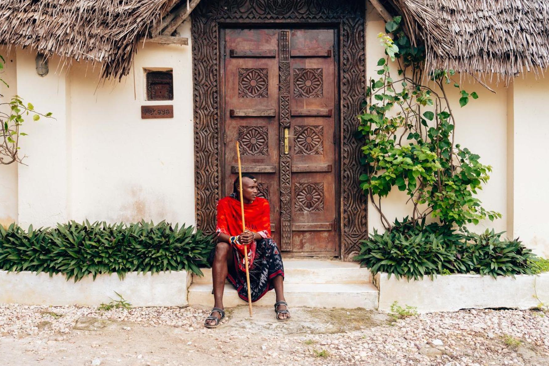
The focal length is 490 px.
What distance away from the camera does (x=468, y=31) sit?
4.46 meters

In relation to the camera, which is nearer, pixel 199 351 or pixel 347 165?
pixel 199 351

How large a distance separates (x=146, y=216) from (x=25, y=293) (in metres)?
1.24

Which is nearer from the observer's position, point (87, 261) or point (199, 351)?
point (199, 351)

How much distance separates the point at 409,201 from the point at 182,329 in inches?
96.1

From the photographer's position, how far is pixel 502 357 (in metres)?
3.42

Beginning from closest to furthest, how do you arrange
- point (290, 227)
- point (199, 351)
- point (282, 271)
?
point (199, 351), point (282, 271), point (290, 227)

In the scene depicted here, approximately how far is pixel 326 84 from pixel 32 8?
2812mm

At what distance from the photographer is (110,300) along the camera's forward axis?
14.2 feet

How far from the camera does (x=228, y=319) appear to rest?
158 inches

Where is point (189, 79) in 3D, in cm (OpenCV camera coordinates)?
(-82, -100, 476)

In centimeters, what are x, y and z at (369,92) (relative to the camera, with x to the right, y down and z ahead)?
(91, -87, 472)

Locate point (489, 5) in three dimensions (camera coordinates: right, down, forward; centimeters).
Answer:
(201, -167, 459)

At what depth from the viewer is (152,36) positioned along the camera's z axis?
4.58m

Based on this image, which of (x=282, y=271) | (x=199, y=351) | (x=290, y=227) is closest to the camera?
(x=199, y=351)

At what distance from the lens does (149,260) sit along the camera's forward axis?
14.1 feet

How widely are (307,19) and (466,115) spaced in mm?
1816

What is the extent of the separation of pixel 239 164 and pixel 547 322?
2822mm

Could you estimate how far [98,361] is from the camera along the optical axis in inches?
129

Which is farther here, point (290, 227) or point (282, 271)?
point (290, 227)

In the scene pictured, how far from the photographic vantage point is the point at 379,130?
182 inches

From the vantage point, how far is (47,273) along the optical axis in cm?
433

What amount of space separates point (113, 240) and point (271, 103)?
1.97 metres
